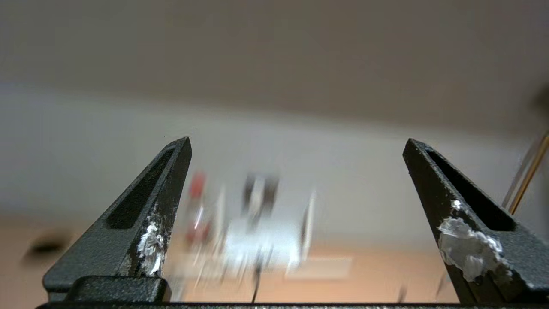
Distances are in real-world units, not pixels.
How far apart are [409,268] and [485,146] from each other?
38.5 cm

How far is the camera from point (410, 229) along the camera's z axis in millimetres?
862

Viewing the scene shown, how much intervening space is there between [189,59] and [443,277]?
33.35 inches

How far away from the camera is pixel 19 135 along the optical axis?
0.749 m

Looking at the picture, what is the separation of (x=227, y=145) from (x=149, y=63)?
0.900 feet

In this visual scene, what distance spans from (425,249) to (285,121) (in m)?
0.563

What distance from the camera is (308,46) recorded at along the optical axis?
0.638m

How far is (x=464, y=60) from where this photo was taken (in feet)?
2.116

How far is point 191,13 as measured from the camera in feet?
2.006

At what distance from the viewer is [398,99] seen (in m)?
0.689

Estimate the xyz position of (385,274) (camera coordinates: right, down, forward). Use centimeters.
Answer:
(28.1, 29.8, 71.2)

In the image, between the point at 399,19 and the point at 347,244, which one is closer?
the point at 399,19

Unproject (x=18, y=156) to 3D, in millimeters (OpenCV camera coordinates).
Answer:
(-729, -9, 777)

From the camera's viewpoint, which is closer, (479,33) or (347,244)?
(479,33)

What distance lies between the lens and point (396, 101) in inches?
27.21

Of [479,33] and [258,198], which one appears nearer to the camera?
[479,33]

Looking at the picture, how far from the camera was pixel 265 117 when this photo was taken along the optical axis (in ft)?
2.344
